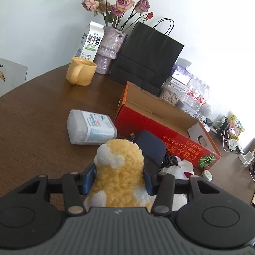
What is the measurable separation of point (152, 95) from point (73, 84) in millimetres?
282

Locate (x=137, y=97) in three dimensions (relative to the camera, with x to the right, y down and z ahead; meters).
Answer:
(0.037, -0.110, 0.530)

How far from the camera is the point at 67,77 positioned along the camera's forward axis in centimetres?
45.8

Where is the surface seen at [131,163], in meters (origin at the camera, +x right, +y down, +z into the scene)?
(0.004, 0.031, 0.124)

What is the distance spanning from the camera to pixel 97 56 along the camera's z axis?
0.65 meters

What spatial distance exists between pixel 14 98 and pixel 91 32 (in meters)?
0.45

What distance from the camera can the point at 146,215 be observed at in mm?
55

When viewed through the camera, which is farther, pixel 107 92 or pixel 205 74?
pixel 205 74

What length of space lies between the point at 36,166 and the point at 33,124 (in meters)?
0.10

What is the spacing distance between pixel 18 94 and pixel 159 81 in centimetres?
61.0

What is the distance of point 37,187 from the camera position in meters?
0.08

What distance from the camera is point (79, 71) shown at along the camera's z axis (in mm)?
411

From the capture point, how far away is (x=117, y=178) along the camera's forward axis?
0.377ft

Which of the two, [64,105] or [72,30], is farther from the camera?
[72,30]

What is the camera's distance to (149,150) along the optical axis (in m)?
0.27

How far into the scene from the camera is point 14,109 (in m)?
0.24

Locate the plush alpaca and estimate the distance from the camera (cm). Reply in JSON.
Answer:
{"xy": [120, 176], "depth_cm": 11.6}

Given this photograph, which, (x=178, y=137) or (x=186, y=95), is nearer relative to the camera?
(x=178, y=137)
